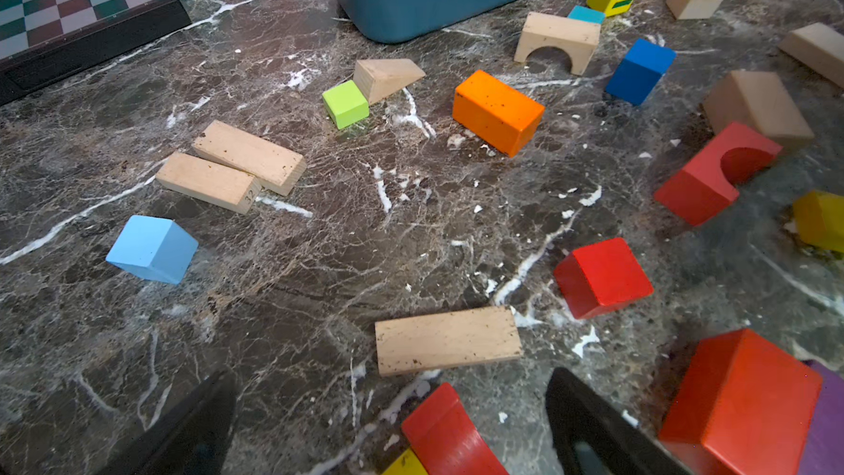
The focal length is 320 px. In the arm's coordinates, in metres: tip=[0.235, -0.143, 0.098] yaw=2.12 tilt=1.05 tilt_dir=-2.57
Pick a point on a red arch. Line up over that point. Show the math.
Red arch: pixel (448, 441)
Where the gripper would land: (398, 404)
Error right in the image ≈ 0.024 m
Error up in the image ≈ -0.015 m
Image right, in the arm's axes = (cos(yaw), sin(yaw)) = (cos(2.12), sin(2.12)) = (-0.522, 0.853)
Image up, in the arm's axes = (-sin(yaw), cos(yaw)) = (-0.853, -0.522)
Move = error right · image right + error up · image up = 0.024 · (-0.522, 0.853) + (-0.015) · (-0.853, -0.522) = (0.000, 0.028) m
Goal = tip + move = (0.235, -0.143) + (0.000, 0.028) = (0.235, -0.115) m
Distance to move = √(0.000² + 0.028²) = 0.028 m
Lined up to begin with (within 0.02 m)? 0.028 ≥ 0.02, so no
